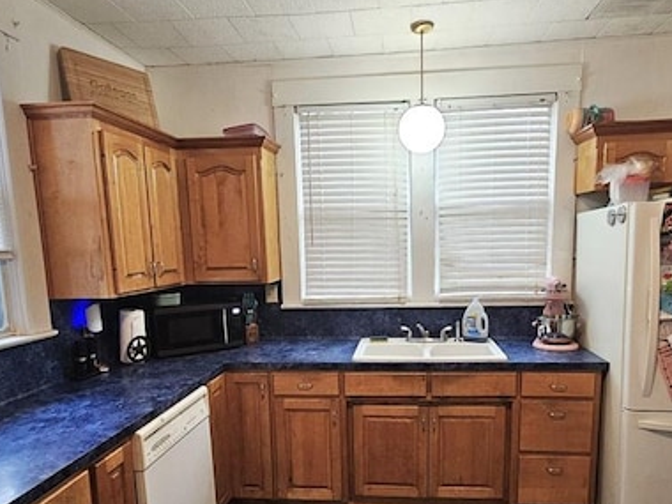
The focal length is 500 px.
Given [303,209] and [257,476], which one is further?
[303,209]

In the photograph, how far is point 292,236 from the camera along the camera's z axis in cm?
324

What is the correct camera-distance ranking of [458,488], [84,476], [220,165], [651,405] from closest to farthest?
[84,476] → [651,405] → [458,488] → [220,165]

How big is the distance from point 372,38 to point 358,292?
4.81 feet

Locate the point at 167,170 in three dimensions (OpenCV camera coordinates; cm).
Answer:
(-93, -43, 288)

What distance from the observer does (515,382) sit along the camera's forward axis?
2480mm

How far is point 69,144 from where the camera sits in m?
2.29

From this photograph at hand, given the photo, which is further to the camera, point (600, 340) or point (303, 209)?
point (303, 209)

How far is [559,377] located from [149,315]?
2.25 metres

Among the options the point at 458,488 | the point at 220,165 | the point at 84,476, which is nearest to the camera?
the point at 84,476

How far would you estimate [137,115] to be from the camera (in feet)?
9.76

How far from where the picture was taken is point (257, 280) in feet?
9.70

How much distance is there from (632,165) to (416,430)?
1.71m

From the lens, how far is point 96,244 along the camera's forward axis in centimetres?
229

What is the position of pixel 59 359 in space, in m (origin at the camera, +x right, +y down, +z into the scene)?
(-1.28, 0.51, 2.30)

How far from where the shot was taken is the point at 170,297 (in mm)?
2931

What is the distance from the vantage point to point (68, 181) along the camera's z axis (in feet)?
7.52

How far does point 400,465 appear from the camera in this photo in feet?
8.47

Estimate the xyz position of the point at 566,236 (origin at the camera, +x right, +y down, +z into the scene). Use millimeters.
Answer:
(1400, -81, 2980)

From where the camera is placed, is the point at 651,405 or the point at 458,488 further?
the point at 458,488

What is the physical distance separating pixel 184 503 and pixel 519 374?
1722mm

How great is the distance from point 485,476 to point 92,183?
2.42 meters

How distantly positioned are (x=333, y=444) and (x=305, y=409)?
0.83 ft
